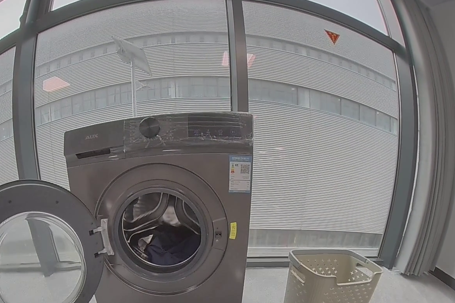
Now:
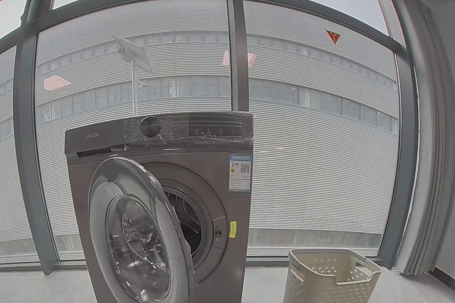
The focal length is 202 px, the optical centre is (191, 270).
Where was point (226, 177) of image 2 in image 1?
[225, 178]
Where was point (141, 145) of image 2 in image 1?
[140, 146]
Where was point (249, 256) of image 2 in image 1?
[249, 256]
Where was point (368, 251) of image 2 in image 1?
[368, 252]
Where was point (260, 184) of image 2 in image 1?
[260, 185]
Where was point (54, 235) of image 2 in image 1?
[54, 237]
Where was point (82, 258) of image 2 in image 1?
[82, 260]
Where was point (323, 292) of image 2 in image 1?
[324, 293]
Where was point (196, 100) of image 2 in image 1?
[195, 101]
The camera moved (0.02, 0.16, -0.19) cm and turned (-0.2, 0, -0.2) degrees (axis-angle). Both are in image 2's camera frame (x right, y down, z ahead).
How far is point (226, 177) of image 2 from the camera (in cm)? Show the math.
Match in image 1: (225, 178)
Lens distortion: too large to triangulate
Depth by eye ~ 56.0 cm
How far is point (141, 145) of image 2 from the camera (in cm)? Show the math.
Match in image 1: (140, 146)
Lens distortion: too large to triangulate
Depth by eye ~ 51.8 cm
